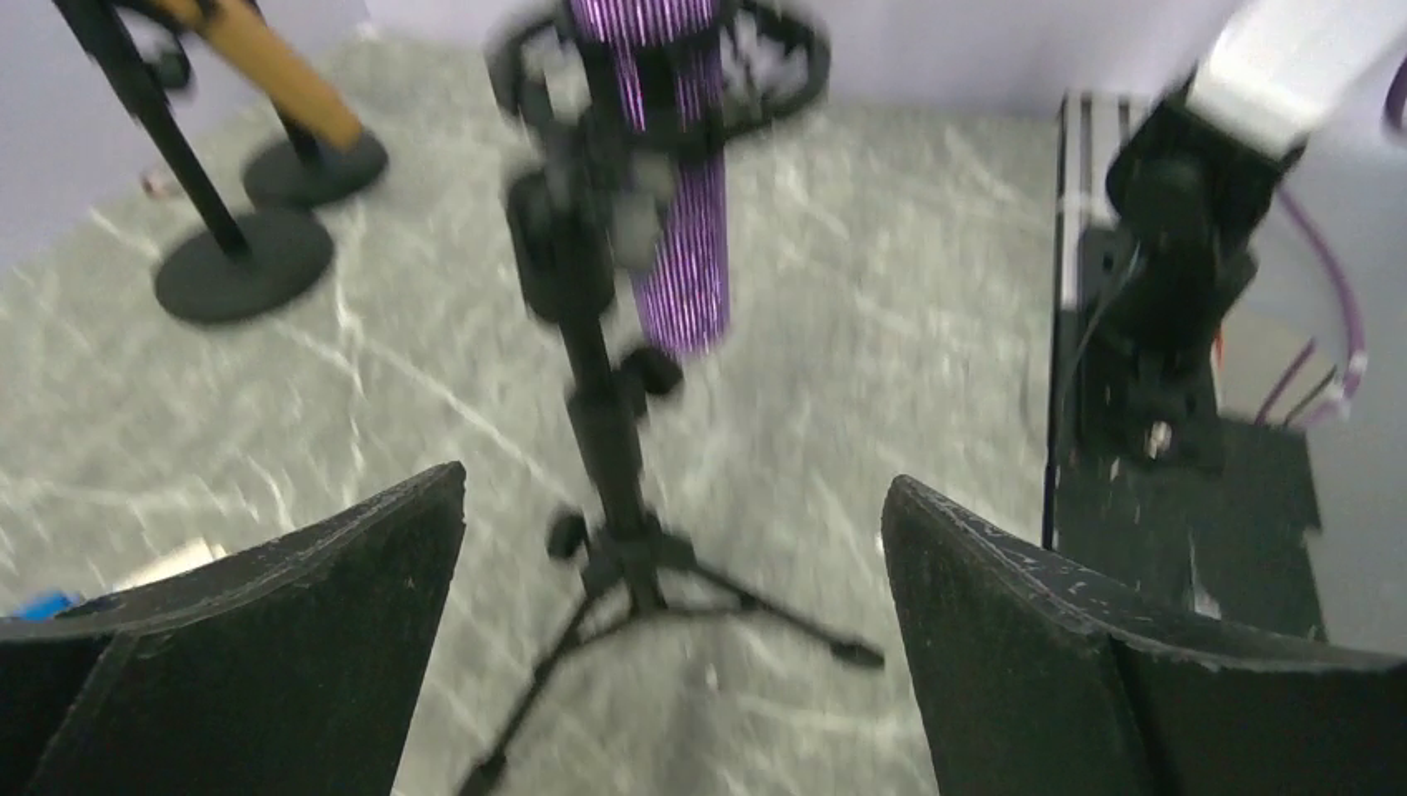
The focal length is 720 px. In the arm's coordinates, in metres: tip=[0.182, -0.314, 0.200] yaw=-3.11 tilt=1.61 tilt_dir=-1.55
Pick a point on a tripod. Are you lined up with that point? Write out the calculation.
Tripod: pixel (632, 548)
Spot straight below the gripper: (711, 756)
Error right in the image: about -0.025 m
Error up in the image: about 0.048 m
Image right, in the arm's axes = (cos(yaw), sin(yaw)) = (cos(-3.11), sin(-3.11)) = (-1.000, -0.032)
Image up, in the arm's axes = (-sin(yaw), cos(yaw)) = (0.032, -1.000)
Move = error right * image right + error up * image up = -0.025 * (-1.000, -0.032) + 0.048 * (0.032, -1.000) = (0.027, -0.047) m
Target = tip + move = (0.182, -0.314) + (0.027, -0.047) = (0.209, -0.361) m
Length of the move = sqrt(0.027^2 + (-0.047)^2) = 0.054 m
Lined up (within 0.02 m)? 0.054 >= 0.02, so no
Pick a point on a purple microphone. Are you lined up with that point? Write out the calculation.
Purple microphone: pixel (657, 82)
Spot straight below the gripper: (711, 756)
Error right in the image: about -0.005 m
Error up in the image: about 0.106 m
Image right, in the arm's axes = (cos(yaw), sin(yaw)) = (cos(-3.11), sin(-3.11)) = (-1.000, -0.032)
Image up, in the arm's axes = (-sin(yaw), cos(yaw)) = (0.032, -1.000)
Move = error right * image right + error up * image up = -0.005 * (-1.000, -0.032) + 0.106 * (0.032, -1.000) = (0.008, -0.106) m
Target = tip + move = (0.182, -0.314) + (0.008, -0.106) = (0.190, -0.420) m
Length of the move = sqrt(0.008^2 + (-0.106)^2) = 0.106 m
Lined up (within 0.02 m)? 0.106 >= 0.02, so no
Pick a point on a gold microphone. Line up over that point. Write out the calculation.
Gold microphone: pixel (306, 103)
Spot straight below the gripper: (711, 756)
Error right in the image: about -0.238 m
Error up in the image: about 0.331 m
Image right, in the arm's axes = (cos(yaw), sin(yaw)) = (cos(-3.11), sin(-3.11)) = (-1.000, -0.032)
Image up, in the arm's axes = (-sin(yaw), cos(yaw)) = (0.032, -1.000)
Move = error right * image right + error up * image up = -0.238 * (-1.000, -0.032) + 0.331 * (0.032, -1.000) = (0.249, -0.323) m
Target = tip + move = (0.182, -0.314) + (0.249, -0.323) = (0.431, -0.637) m
Length of the move = sqrt(0.249^2 + (-0.323)^2) = 0.408 m
Lined up before the move (within 0.02 m)? 0.408 >= 0.02, so no
